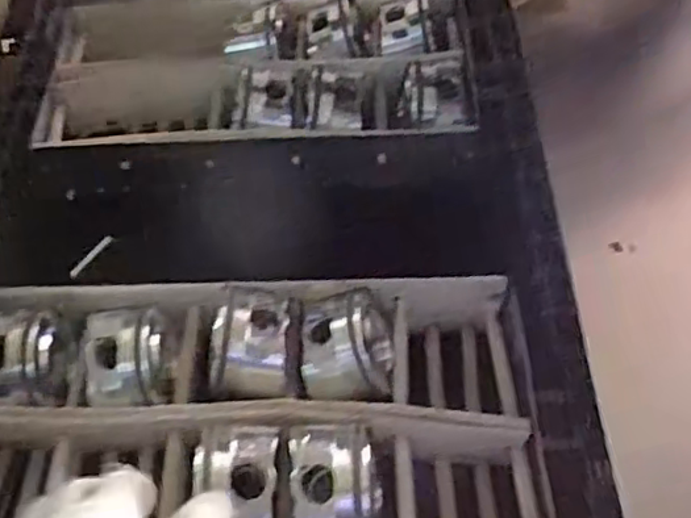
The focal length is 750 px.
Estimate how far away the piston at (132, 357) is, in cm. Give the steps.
Endpoints: (127, 310), (127, 406)
Actual span ≈ 7.0 cm
Span in the image = 406 - 310 = 96 px
Distance = focal length * actual span / span in the image = 750 * 7.0 / 96 = 54.7 cm
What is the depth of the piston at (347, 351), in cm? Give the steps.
Endpoints: (352, 291), (352, 400)
Actual span ≈ 8.1 cm
Span in the image = 400 - 291 = 109 px
Distance = focal length * actual span / span in the image = 750 * 8.1 / 109 = 55.7 cm
